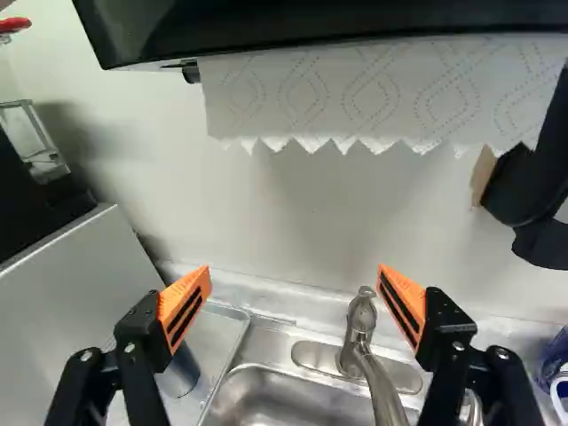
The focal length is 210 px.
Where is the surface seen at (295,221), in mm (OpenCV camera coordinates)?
(6, -1, 415)

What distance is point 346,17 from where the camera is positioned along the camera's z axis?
0.09 m

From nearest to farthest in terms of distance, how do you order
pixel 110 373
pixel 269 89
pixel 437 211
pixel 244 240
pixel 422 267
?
pixel 110 373
pixel 269 89
pixel 437 211
pixel 422 267
pixel 244 240

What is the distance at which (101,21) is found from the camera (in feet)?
0.35

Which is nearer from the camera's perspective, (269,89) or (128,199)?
(269,89)

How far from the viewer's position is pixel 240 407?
1.517ft

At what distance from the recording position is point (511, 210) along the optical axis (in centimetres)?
25.8

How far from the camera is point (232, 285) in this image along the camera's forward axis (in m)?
0.54

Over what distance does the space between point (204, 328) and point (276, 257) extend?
26.2cm

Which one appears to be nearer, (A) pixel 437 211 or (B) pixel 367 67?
(B) pixel 367 67

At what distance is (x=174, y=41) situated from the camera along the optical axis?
0.347 ft

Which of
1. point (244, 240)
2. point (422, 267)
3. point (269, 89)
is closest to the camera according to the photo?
point (269, 89)

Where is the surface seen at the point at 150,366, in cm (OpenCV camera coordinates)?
(-6.5, 6.7, 9.6)

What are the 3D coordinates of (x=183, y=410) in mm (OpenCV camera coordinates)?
(-207, 360, 396)

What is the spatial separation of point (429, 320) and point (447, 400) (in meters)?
0.04

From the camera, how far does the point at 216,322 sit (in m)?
0.54

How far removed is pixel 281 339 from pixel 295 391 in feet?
0.34

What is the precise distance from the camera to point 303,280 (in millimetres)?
503

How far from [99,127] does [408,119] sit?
1.795 feet

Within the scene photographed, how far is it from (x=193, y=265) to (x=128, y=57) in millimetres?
544

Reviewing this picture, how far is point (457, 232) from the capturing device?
34.4 centimetres

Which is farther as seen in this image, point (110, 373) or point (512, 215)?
point (512, 215)
